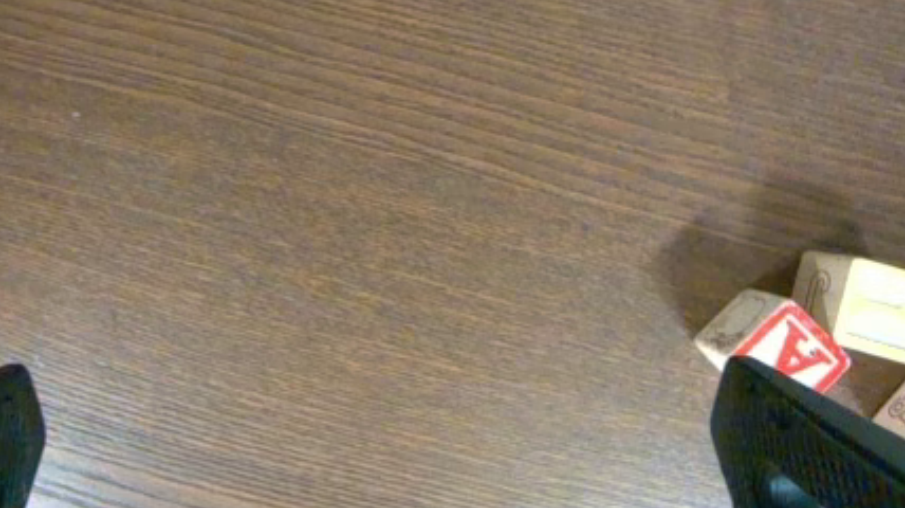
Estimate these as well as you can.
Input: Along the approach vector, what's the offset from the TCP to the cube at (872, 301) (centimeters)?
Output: Roughly 11.4 centimeters.
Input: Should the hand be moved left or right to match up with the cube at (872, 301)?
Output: The answer is right.
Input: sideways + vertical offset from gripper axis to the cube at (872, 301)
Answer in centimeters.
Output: You'd move 16.6 centimeters right and 7.2 centimeters down.
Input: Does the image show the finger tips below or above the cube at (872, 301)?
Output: The finger tips appear below the cube at (872, 301) in the image.
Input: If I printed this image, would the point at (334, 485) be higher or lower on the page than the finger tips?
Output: In the image, the point at (334, 485) appears lower than the finger tips.
